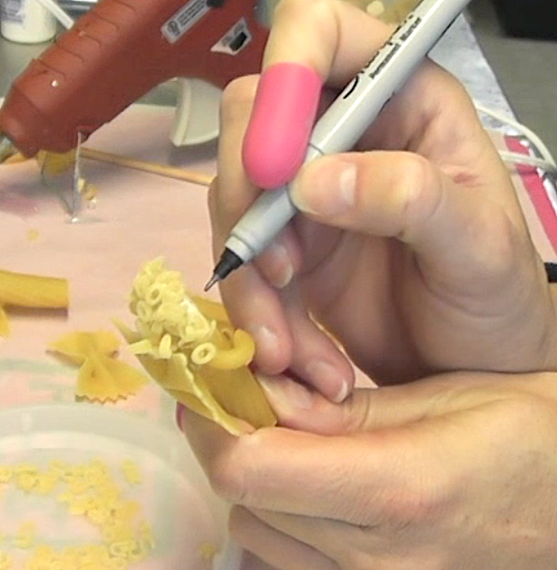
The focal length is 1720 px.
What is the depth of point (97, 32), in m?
0.614
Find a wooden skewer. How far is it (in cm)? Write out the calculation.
Location: (148, 167)
Edge pixels: (80, 151), (211, 181)
Size in pixels = sqrt((211 - 80)^2 + (181 - 151)^2) = 134 px
Actual size ≈ 5.2 cm
Distance from the camera = focal length * actual size / size in pixels = 1720 * 5.2 / 134 = 66.7 cm
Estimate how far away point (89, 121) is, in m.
0.622
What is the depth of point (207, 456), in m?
0.422
